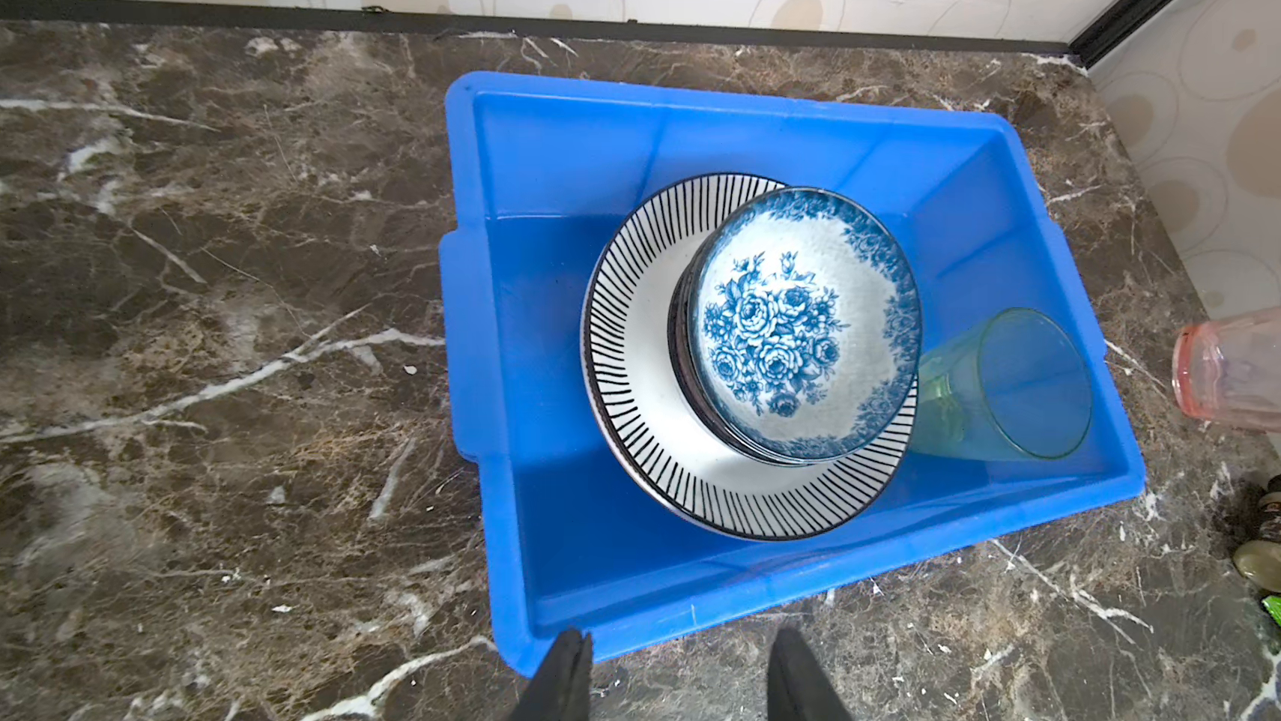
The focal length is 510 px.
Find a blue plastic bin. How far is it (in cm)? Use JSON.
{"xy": [561, 150], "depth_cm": 27.6}
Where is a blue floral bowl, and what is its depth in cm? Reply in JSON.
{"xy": [796, 318], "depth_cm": 27.6}
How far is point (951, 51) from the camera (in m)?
0.518
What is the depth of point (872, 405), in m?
0.245
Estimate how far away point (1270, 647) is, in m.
0.424
